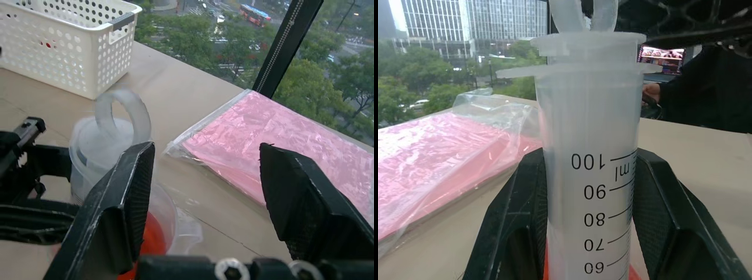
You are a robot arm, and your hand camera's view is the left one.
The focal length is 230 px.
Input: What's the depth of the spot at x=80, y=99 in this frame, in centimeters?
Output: 38.7 centimeters
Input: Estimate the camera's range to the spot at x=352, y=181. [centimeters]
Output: 32.9 centimeters
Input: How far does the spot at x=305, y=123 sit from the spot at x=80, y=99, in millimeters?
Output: 398 millimeters
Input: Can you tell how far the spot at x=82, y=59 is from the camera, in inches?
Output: 13.3 inches
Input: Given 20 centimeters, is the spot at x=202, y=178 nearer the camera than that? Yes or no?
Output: no
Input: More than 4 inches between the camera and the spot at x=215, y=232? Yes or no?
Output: yes
